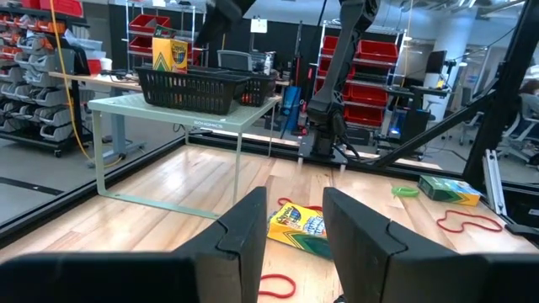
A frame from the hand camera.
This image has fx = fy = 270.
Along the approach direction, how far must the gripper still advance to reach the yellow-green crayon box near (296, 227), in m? About 0.223 m.
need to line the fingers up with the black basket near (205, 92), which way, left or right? Left, that's it.
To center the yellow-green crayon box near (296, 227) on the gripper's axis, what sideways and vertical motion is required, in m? It's 0.024 m to the right and 0.169 m down.
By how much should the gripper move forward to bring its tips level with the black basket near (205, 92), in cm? Around 29.8 cm to go.
